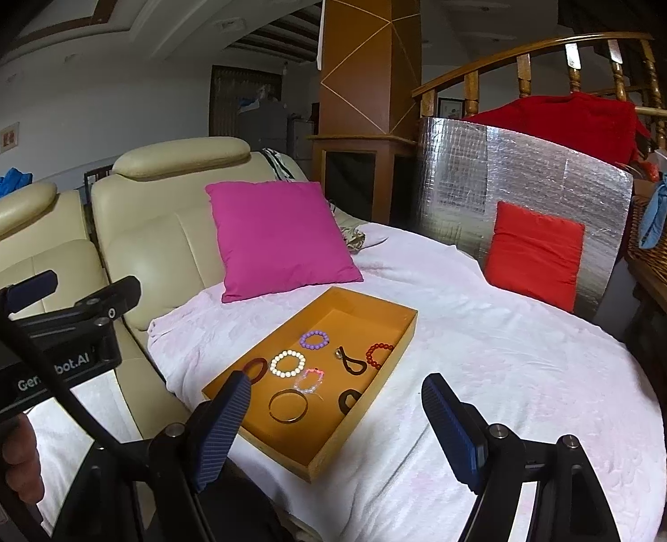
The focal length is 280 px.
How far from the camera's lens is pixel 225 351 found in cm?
50.6

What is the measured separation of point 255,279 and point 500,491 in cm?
67.5

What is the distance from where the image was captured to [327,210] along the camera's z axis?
2.825ft

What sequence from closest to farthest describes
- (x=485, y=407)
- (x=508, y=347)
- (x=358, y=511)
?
(x=358, y=511) → (x=485, y=407) → (x=508, y=347)

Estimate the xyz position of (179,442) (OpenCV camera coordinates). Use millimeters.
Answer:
(-52, 56, 68)

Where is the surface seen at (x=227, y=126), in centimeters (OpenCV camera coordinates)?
(-173.8, -244.4, 389.9)

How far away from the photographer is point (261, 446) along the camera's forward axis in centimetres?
29.0

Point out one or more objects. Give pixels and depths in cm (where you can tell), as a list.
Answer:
- red cushion (535, 253): 84.3 cm
- magenta cushion (280, 240): 72.0 cm
- orange tray (320, 462): 27.5 cm
- dark red ring (257, 370)
- brown bangle (288, 406)

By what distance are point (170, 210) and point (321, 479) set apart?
805mm

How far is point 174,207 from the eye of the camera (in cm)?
74.3

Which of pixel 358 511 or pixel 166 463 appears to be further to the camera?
pixel 358 511

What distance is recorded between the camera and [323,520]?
0.851ft

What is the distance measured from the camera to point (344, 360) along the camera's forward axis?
0.466 meters

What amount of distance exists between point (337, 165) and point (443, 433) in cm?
127.6

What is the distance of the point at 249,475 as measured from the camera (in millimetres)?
331

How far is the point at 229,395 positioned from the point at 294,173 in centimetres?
118.9

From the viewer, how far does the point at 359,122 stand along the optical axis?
1082 mm

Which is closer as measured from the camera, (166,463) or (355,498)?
(166,463)
